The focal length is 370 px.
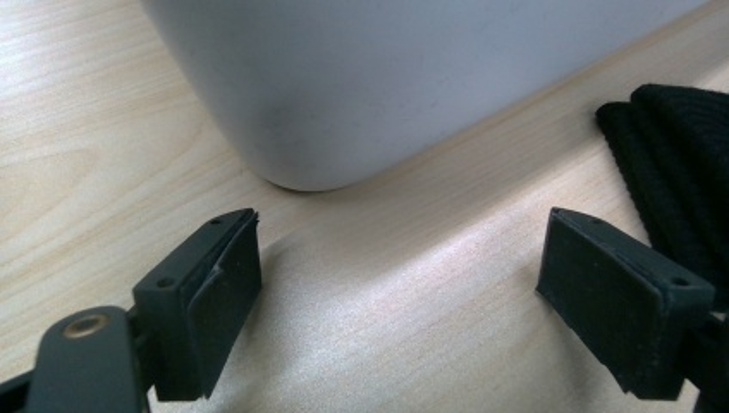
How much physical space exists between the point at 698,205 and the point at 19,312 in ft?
0.603

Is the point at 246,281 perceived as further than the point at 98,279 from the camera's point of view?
No

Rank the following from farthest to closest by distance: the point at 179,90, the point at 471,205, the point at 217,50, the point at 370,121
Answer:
the point at 179,90
the point at 471,205
the point at 370,121
the point at 217,50

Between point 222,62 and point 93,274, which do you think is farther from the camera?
point 93,274

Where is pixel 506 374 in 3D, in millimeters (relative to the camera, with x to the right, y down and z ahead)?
(35, 41, 91)

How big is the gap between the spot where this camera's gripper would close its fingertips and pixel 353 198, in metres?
0.017

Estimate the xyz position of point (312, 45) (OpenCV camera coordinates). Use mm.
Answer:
(-9, -28, 65)

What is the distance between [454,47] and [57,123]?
136 mm

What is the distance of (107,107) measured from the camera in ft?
0.439

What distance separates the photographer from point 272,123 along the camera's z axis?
83 millimetres

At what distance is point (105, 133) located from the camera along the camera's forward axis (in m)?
0.128

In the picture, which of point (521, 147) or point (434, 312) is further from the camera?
point (521, 147)

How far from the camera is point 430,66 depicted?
85 millimetres

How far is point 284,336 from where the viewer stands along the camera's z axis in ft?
0.315

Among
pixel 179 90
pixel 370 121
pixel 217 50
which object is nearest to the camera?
pixel 217 50

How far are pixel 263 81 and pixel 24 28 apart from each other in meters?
0.155

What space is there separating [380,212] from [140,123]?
0.091 meters

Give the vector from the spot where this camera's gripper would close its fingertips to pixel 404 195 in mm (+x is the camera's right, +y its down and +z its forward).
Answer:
(3, -11, 3)

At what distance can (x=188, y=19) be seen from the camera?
0.062 m

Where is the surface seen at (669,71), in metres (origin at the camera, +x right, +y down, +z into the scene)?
(0.117, -0.052, 0.142)

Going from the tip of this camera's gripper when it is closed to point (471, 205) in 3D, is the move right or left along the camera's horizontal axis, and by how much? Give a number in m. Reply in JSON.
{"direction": "right", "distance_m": 0.023}

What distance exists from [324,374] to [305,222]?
42 millimetres

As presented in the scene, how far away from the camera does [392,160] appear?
0.115 metres

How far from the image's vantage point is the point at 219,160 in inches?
4.83

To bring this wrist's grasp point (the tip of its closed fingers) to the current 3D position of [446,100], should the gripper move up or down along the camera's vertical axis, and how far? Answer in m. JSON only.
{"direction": "up", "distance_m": 0.036}

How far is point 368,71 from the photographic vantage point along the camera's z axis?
0.076 m

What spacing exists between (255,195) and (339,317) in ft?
0.152
